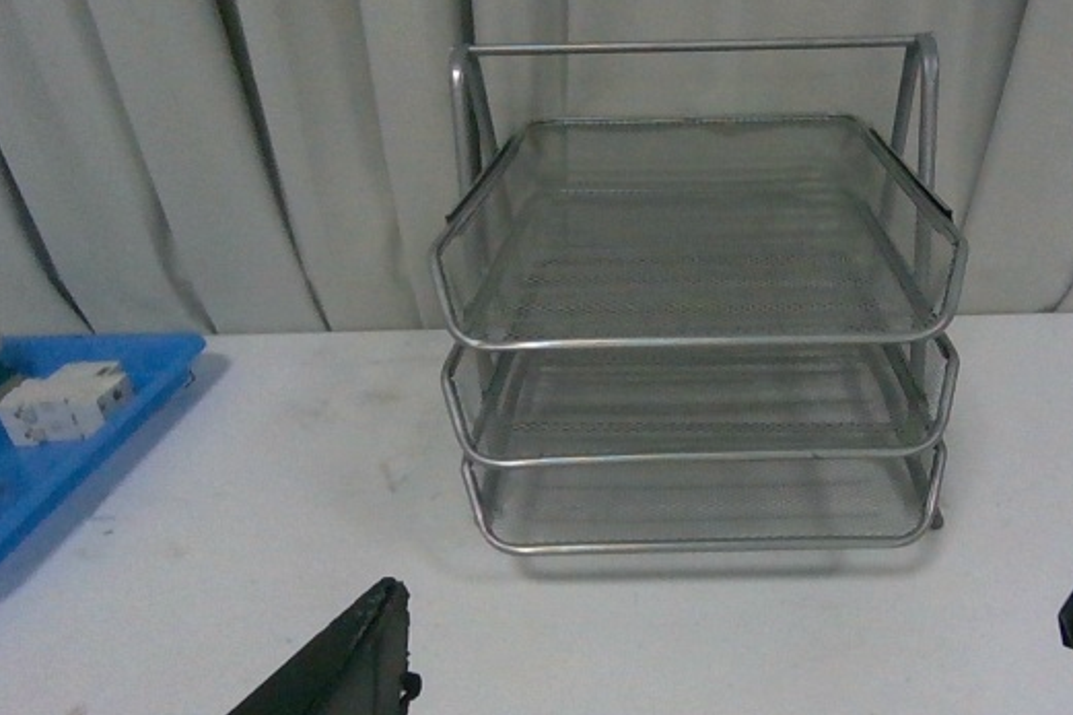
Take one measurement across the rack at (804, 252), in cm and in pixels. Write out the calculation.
Actual span ~ 24.7 cm
Edge pixels: (442, 301), (959, 289)
Span in the image = sqrt((959 - 442)**2 + (301 - 289)**2) = 517 px
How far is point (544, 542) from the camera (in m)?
0.478
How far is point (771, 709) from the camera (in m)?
0.403
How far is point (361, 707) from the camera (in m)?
0.085
